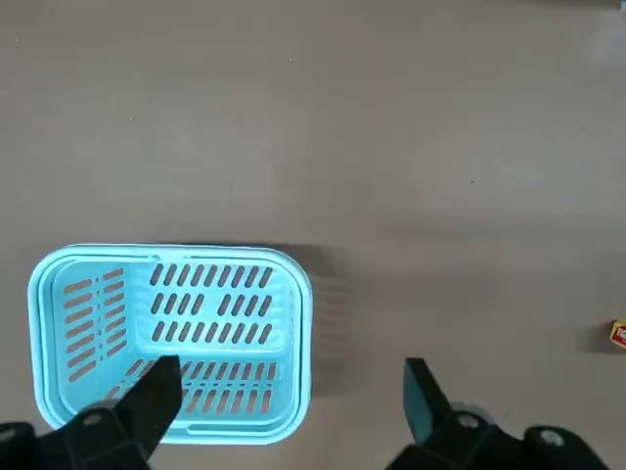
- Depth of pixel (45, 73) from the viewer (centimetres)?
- It's about 56.8 cm away.
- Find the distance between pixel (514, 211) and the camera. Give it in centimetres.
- 59.5 cm or so.
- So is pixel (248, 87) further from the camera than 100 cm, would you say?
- nope
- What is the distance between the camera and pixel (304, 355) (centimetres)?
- Around 43.8 cm.
